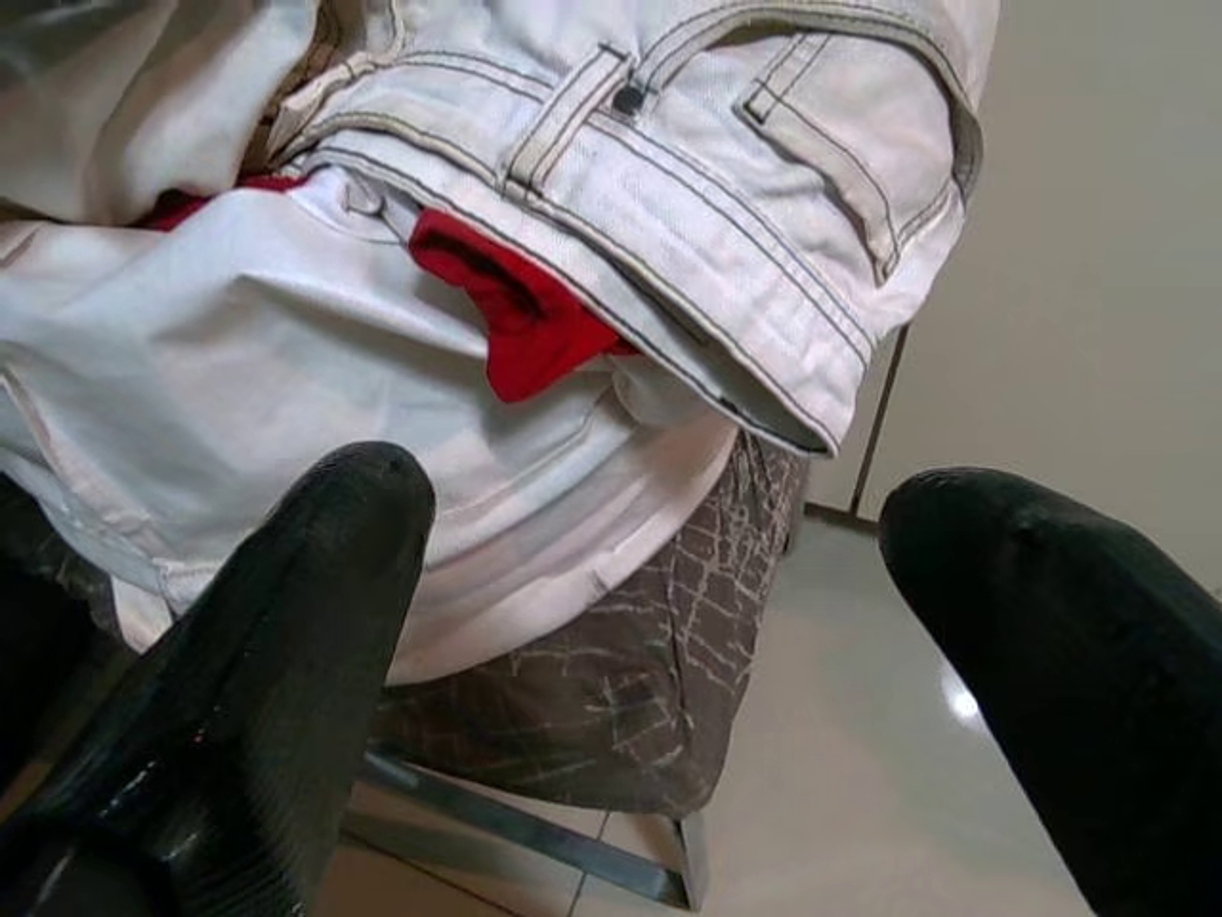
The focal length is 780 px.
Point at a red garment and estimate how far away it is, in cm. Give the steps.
Location: (516, 314)
Opposite edges: (411, 238), (567, 373)
Apparent span = √((567 - 411)² + (373 - 238)²) = 206 px
Physical span ≈ 5.4 cm
Depth = focal length × physical span / apparent span = 780 × 5.4 / 206 = 20.4 cm
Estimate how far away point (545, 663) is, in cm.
39.3
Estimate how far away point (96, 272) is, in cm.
22.4
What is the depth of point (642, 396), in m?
0.274
